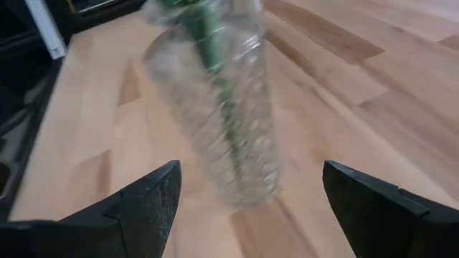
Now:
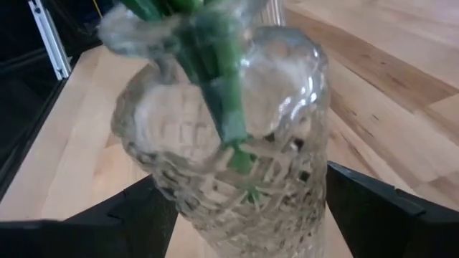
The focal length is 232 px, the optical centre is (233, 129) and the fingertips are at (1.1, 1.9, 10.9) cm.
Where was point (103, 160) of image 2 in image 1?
[119, 115]
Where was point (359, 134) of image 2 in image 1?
[318, 81]
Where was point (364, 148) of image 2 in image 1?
[321, 90]
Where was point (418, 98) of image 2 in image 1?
[358, 56]
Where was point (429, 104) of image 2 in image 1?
[364, 59]
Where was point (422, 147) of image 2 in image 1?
[357, 85]
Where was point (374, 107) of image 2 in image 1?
[328, 64]
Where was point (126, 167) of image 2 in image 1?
[140, 117]
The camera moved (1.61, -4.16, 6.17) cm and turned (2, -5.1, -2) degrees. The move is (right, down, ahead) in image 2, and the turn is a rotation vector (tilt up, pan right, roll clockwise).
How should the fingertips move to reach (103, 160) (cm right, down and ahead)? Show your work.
Match in image 1: (119, 115)
Lens distortion: small
Corrected for the turn = (119, 115) rotated by (-2, 5.1, 2) degrees = (144, 120)
Disparity in x = 144 - 103 = 41 px
Pixels from centre = 144 - 233 = -89 px
Depth = (focal length * move right - pixels from centre * move ahead) / disparity = (232 * 1.61 - (-89) * 6.17) / 41 = (373.52 - (-549.13)) / 41 = 922.65 / 41 = 22.5 cm
Right of the camera ≈ -12.8 cm
Down from the camera ≈ 3.1 cm
From the fingertips = (right, down, depth) - fingertips = (-12.8, 3.1, 22.5) - (1.1, 1.9, 10.9) = (-13.9, 1.2, 11.6) cm
Between the fingers? no
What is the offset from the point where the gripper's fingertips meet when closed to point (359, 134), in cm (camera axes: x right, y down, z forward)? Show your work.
Match in image 1: (318, 81)
Lens distortion: small
Corrected for the turn = (318, 81) rotated by (-2, 5.1, 2) degrees = (343, 91)
Disparity in y = 91 - 134 = -43 px
Pixels from centre = 91 - 129 = -38 px
Depth = (focal length * move down - pixels from centre * move ahead) / disparity = (232 * (-4.16) - (-38) * 6.17) / (-43) = (-965.12 - (-234.46)) / (-43) = -730.66 / (-43) = 17.0 cm
Right of the camera = (x - centre x) * depth / focal length = (359 - 233) * 17.0 / 232 = 9.2 cm
Down from the camera = (y - centre y) * depth / focal length = (134 - 129) * 17.0 / 232 = 0.4 cm
From the fingertips = (right, down, depth) - fingertips = (9.2, 0.4, 17.0) - (1.1, 1.9, 10.9) = (8.1, -1.5, 6.1) cm
Between the fingers? no
